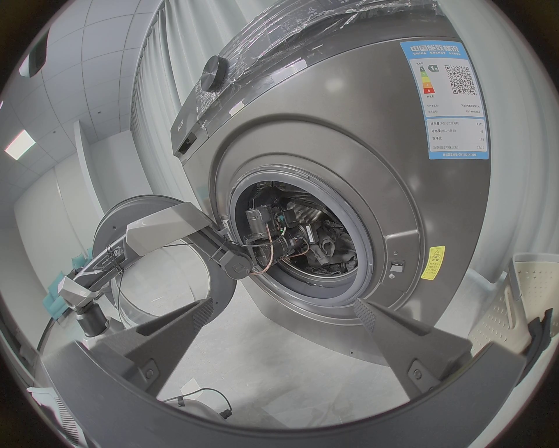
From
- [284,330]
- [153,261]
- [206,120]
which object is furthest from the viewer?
[284,330]

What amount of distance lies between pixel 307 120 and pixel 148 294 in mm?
568

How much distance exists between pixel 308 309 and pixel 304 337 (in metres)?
0.251

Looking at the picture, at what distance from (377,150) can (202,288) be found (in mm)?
475

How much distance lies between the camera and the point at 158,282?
13.34 inches

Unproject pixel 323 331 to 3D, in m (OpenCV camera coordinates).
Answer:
(0.129, 0.318, 0.380)

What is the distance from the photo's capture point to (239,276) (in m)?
0.304

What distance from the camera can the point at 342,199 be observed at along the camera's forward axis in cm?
17.7

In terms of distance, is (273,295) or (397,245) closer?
(397,245)

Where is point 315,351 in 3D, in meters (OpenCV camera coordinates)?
(0.132, 0.474, 0.453)

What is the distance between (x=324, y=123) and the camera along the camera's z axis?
0.140 metres

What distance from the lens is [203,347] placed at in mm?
564

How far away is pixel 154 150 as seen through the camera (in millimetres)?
1689

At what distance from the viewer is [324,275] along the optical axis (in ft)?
1.253

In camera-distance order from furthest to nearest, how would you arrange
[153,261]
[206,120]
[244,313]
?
[244,313] > [153,261] > [206,120]

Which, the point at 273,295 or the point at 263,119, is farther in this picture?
the point at 273,295

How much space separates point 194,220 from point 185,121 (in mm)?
229

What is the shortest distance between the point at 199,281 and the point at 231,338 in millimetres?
448

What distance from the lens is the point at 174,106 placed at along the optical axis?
0.884 metres

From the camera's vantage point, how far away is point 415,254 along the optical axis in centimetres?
14.5

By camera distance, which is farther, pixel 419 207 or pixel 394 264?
pixel 394 264

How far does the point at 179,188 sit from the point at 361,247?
2.014 meters

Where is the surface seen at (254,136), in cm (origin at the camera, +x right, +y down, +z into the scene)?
(-3.7, -12.9, 20.3)
